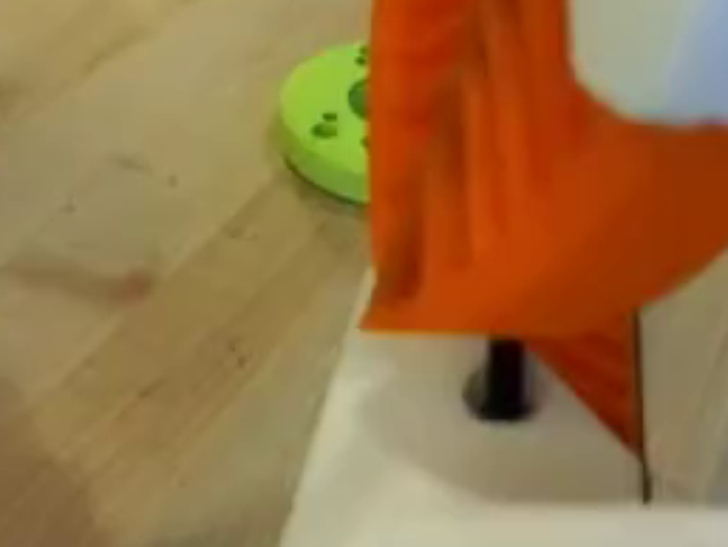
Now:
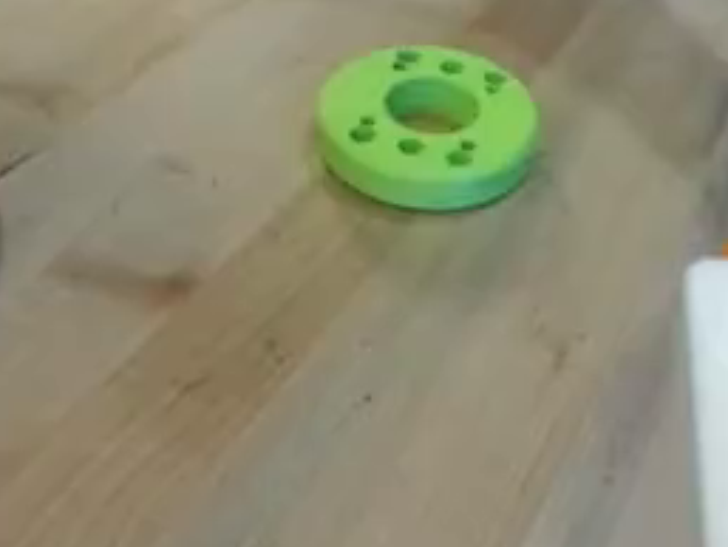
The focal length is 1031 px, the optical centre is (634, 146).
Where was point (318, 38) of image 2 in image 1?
[279, 32]
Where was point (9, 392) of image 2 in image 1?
out of view
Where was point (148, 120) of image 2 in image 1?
[104, 117]
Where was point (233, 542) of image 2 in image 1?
out of view
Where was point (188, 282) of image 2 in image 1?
[147, 281]
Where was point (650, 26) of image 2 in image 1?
hidden
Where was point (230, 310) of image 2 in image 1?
[190, 310]
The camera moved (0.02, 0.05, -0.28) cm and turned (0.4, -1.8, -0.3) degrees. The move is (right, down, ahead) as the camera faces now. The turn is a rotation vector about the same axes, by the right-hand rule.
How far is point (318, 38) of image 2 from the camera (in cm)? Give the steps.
In image 1: (279, 32)
Lens distortion: small
With the camera's turn undone = (279, 32) rotated by (-0.4, 1.8, 0.3) degrees = (316, 39)
Parallax in x = 316 − 318 = -2 px, too small to triangulate
Estimated depth ≈ 47.5 cm
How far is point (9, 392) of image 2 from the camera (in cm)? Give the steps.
In image 1: out of view, so can't triangulate
Estimated depth ≈ 30.4 cm
